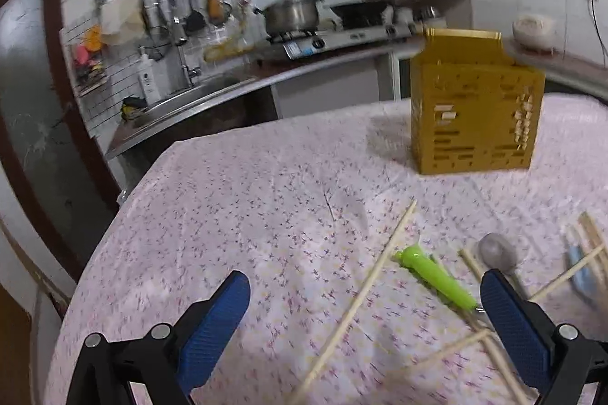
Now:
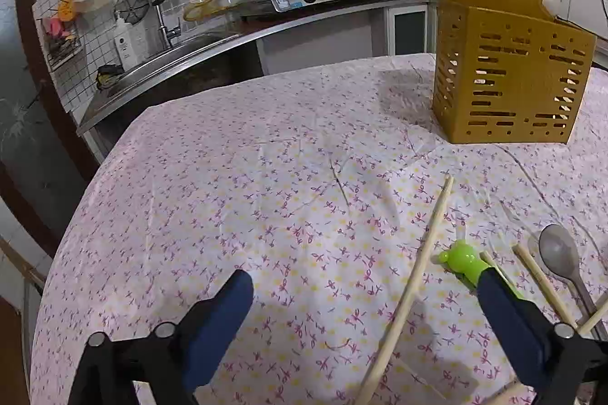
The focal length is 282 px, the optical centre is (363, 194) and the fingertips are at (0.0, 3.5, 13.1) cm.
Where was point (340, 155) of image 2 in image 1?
[331, 185]
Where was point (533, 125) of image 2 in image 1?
[492, 156]
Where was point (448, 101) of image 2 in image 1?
[418, 140]
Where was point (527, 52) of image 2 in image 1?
[478, 95]
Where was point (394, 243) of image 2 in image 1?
[363, 246]
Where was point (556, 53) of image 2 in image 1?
[506, 93]
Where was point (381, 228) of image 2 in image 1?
[355, 236]
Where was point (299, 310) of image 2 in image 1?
[291, 288]
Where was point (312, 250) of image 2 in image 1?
[304, 249]
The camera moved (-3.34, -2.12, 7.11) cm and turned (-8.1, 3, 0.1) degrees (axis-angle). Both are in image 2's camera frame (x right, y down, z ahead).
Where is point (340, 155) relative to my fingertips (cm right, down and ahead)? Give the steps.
Match in image 1: (331, 185)
Lens distortion: small
Corrected for the turn = (331, 185) rotated by (8.1, -3, -0.1) degrees = (315, 144)
Shift in x = 315 - 340 = -25 px
Pixels from centre = 315 - 363 = -48 px
Depth = (focal length · move right - pixels from centre · move ahead) / shift = (282 · (-3.34) - (-48) · 7.11) / (-25) = (-941.88 - (-341.28)) / (-25) = -600.6 / (-25) = 24.0 cm
Right of the camera = (x - centre x) · depth / focal length = (340 - 363) · 24.0 / 282 = -2.0 cm
Down from the camera = (y - centre y) · depth / focal length = (155 - 194) · 24.0 / 282 = -3.3 cm
Offset = (right, down, depth) - fingertips = (-2.0, -3.3, 24.0) - (0.0, 3.5, 13.1) = (-2.0, -6.8, 10.9) cm
Would the fingertips close on that exact spot? no
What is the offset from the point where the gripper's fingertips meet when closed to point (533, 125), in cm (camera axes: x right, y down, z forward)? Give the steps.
Match in image 1: (492, 156)
Lens distortion: too large to triangulate
Estimated depth ≈ 24.5 cm
Right of the camera ≈ 17.5 cm
Down from the camera ≈ -7.1 cm
Offset = (right, down, depth) - fingertips = (17.5, -7.1, 24.5) - (0.0, 3.5, 13.1) = (17.5, -10.6, 11.4) cm
Would the fingertips close on that exact spot? no
